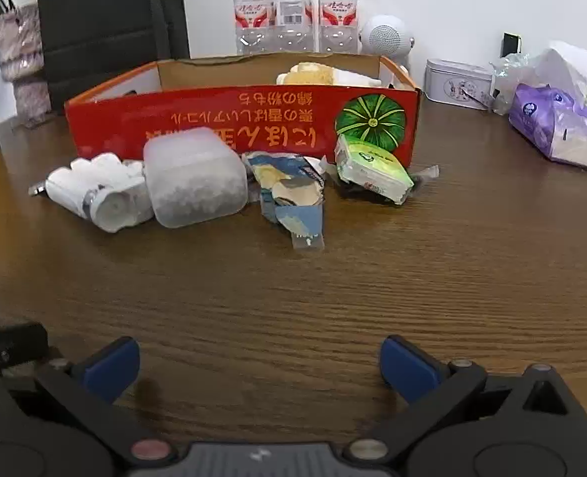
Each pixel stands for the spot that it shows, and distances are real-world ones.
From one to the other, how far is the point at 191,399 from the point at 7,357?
8.5 cm

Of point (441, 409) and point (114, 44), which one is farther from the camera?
point (114, 44)

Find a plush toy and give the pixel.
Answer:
[320, 77]

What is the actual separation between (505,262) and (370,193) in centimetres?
11.3

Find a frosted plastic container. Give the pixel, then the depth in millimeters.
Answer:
(194, 182), 228 millimeters

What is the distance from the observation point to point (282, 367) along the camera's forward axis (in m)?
0.153

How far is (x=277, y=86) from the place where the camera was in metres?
0.275

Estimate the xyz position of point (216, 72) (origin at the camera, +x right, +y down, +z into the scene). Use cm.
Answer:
(-10.4, -23.5, 47.9)

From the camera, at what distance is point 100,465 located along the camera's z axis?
0.045m

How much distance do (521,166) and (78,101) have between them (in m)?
0.462

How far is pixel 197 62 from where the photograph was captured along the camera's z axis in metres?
0.472

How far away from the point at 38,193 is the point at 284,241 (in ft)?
0.835

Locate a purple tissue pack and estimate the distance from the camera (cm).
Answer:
[560,126], 33.0 cm

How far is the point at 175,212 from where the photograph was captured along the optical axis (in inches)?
9.11

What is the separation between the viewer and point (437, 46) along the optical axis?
0.539 m

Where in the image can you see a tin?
(457, 83)

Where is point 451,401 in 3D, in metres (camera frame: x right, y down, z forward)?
(0.035, 0.035, 0.070)

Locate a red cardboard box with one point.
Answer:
(241, 121)

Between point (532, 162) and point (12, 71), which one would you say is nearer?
point (532, 162)

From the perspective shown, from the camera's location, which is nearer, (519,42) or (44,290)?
(44,290)

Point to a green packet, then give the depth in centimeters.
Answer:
(373, 168), 24.2 centimeters

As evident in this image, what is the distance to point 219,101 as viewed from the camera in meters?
0.286

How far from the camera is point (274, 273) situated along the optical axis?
0.204m
